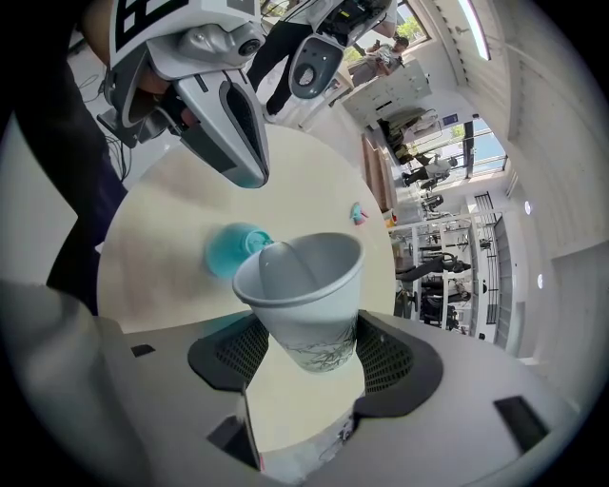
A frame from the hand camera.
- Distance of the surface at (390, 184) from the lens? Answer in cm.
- Close to 274.3 cm.
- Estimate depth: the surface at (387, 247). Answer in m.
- Roughly 0.670 m.
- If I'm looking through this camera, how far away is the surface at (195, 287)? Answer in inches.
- It's 6.9 in away.
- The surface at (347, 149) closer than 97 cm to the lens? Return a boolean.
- false
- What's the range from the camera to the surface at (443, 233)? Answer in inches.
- The depth is 55.8 in.
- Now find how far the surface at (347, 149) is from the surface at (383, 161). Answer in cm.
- My estimate is 114.6 cm.
